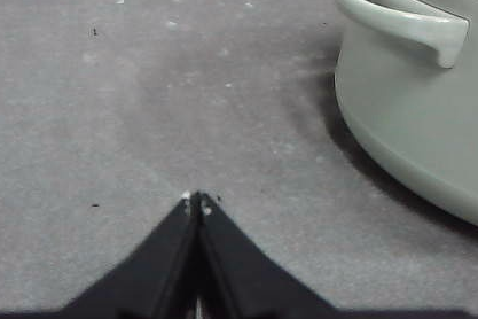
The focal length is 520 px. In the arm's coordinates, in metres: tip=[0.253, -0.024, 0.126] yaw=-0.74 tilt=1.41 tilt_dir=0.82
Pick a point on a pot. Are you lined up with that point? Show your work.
Pot: pixel (463, 93)
Spot straight below the gripper: below the picture
Error right in the picture ≈ 0.128 m
Error up in the picture ≈ 0.115 m
Picture right, in the arm's axes = (cos(yaw), sin(yaw)) = (cos(-0.74), sin(-0.74)) = (0.738, -0.674)
Picture up, in the arm's axes = (-sin(yaw), cos(yaw)) = (0.674, 0.738)
Move = error right · picture right + error up · picture up = 0.128 · (0.738, -0.674) + 0.115 · (0.674, 0.738) = (0.172, -0.001) m
Target = tip + move = (0.253, -0.024) + (0.172, -0.001) = (0.425, -0.025) m
Distance to move = √(0.172² + (-0.001)²) = 0.172 m
Lined up (within 0.02 m)? 0.172 ≥ 0.02, so no
